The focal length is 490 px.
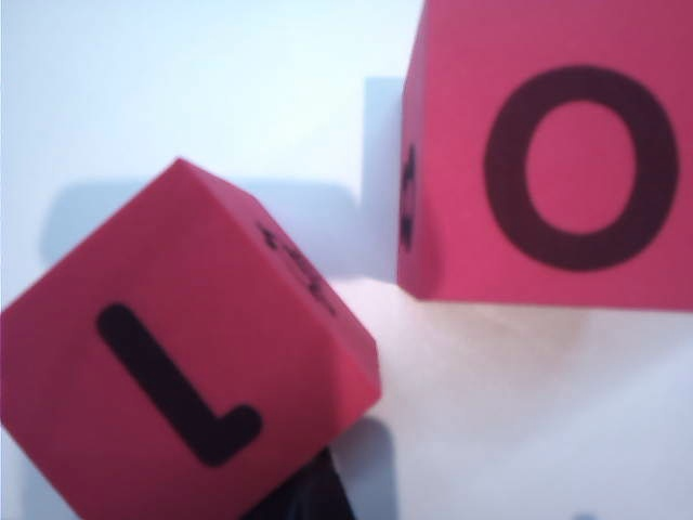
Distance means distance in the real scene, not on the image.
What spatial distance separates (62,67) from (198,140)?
0.135ft

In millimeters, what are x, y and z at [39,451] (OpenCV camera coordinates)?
(-50, 30, 78)

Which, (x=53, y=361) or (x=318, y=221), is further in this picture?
(x=318, y=221)

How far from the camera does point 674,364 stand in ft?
0.411

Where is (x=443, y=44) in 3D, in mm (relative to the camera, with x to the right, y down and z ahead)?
(13, -33, 75)

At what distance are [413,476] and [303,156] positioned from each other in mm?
88

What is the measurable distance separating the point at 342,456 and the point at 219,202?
0.081 metres

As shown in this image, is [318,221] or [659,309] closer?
[659,309]

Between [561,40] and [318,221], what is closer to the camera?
[561,40]

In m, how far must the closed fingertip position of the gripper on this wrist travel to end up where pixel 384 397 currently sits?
0.037

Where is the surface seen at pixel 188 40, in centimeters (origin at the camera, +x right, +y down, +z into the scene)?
(-4.3, -5.8, 12.9)

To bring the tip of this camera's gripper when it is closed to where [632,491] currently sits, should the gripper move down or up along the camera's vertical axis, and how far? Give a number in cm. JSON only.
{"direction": "down", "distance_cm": 2.1}

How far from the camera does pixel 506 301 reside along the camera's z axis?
0.076 metres

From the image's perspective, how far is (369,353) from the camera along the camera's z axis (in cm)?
9.9

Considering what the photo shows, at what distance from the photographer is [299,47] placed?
0.128 metres

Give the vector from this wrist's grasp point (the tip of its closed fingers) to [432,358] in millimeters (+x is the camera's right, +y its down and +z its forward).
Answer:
(29, -13, 33)

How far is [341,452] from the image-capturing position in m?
0.128

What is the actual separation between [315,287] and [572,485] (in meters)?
0.086

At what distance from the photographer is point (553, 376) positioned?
12.6 centimetres

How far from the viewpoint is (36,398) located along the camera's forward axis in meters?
0.078

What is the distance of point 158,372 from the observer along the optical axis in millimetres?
77

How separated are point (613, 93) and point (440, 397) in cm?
8.2

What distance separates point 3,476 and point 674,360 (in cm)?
17.9

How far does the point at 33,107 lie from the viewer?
0.131m

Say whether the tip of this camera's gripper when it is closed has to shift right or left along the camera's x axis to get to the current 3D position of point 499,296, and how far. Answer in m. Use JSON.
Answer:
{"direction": "right", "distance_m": 0.032}
